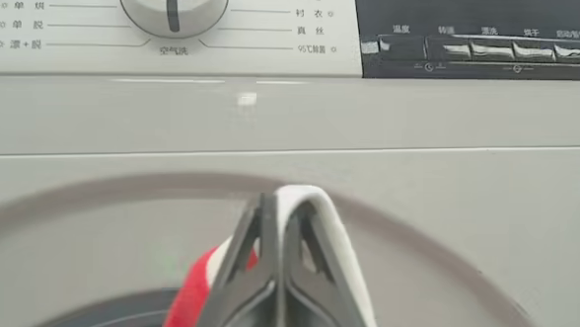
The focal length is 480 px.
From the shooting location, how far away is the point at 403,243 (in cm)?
23.4

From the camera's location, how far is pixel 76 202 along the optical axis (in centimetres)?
21.4

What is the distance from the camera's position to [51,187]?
0.685 ft

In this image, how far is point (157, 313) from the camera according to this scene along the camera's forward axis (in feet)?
0.73

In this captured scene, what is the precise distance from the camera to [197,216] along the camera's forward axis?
0.22 meters

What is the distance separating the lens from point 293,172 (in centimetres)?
22.4

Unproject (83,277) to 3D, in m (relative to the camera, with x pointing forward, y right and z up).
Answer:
(0.215, -0.093, -0.052)

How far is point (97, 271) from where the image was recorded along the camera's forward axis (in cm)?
21.5

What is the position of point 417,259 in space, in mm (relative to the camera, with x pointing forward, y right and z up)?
(235, 62, -48)

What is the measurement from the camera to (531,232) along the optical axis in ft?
0.79

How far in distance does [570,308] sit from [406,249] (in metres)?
0.09

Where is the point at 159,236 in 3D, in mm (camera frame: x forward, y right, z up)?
(220, -60, -34)

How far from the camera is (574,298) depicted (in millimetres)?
238
